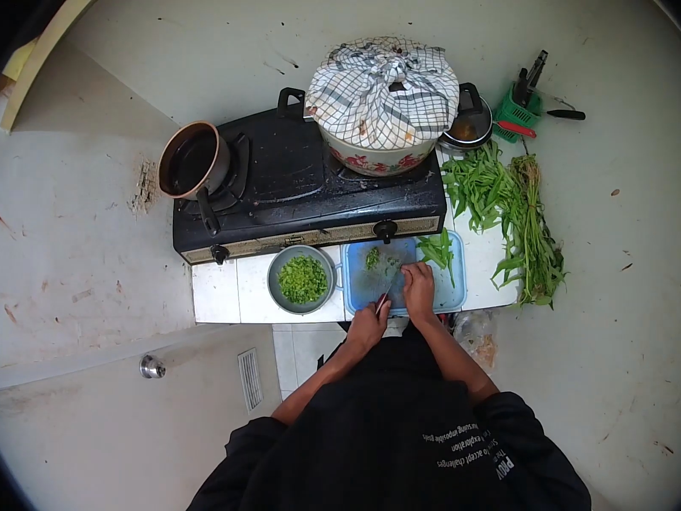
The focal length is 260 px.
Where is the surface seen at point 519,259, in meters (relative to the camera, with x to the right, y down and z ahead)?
(0.463, 0.006, 0.566)

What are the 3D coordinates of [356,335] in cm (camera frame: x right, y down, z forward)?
(3.3, 16.7, 52.6)

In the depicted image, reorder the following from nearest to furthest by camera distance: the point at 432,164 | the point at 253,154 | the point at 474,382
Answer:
1. the point at 474,382
2. the point at 432,164
3. the point at 253,154

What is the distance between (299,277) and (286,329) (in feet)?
3.13

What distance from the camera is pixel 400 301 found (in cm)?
61.4

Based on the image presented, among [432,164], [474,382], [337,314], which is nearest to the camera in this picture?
[474,382]

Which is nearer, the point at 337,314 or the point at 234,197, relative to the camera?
the point at 234,197

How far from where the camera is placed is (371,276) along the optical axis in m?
0.64

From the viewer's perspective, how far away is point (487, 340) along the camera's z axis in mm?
983

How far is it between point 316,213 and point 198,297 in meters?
0.48

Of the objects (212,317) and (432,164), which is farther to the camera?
(212,317)

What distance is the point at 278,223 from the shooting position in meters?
0.57

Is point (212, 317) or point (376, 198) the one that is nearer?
point (376, 198)

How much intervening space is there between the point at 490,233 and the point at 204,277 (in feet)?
2.75

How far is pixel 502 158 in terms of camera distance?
64.3cm

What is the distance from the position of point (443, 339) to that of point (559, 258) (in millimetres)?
430

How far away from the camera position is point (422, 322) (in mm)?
507

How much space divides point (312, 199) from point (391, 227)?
18.6cm

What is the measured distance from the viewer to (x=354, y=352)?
497 mm

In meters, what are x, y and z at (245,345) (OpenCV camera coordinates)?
(-0.471, 0.435, 1.172)

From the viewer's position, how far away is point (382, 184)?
553 mm

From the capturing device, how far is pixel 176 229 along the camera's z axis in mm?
621

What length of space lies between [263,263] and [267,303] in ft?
0.36
